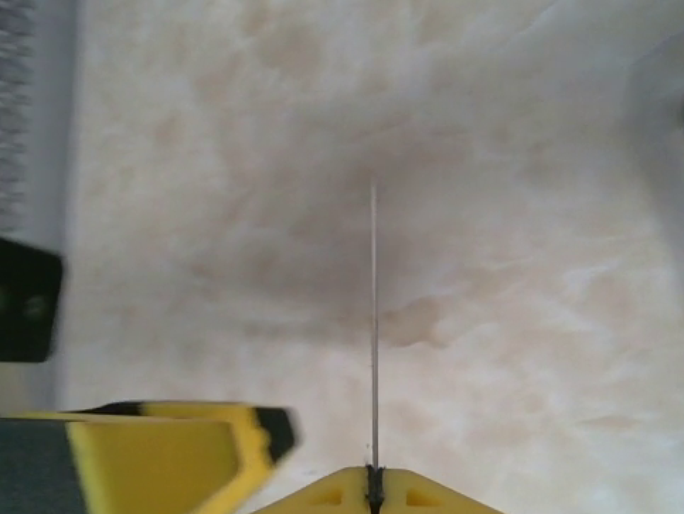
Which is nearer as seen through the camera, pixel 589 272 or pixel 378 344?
pixel 589 272

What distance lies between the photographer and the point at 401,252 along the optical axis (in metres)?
0.317

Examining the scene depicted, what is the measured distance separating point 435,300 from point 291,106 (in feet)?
0.602

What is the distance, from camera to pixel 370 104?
1.127 feet

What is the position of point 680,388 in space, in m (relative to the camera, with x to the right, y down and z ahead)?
(0.134, 0.052, 0.209)

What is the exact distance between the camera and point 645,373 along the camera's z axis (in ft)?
0.719

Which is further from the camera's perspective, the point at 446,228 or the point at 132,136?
the point at 132,136

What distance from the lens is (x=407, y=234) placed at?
0.314 meters

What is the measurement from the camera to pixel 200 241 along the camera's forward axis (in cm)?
46.9

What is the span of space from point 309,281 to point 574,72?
0.656 feet

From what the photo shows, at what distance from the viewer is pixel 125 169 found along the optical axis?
0.580 meters

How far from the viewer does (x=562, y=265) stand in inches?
9.79

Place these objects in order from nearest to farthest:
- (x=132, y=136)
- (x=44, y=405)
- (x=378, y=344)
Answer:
(x=378, y=344) → (x=132, y=136) → (x=44, y=405)

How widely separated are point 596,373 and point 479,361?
0.193ft

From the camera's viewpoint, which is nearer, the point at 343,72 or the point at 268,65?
the point at 343,72

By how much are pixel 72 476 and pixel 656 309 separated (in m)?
0.213

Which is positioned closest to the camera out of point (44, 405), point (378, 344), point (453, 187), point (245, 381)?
point (453, 187)

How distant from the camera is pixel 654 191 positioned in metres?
0.223

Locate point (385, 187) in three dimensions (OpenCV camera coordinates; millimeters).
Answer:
(26, -40, 329)

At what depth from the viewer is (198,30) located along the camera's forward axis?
495mm

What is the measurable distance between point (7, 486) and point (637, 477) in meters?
0.221

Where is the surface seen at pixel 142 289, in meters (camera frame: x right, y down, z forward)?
(-0.188, 0.031, 0.537)
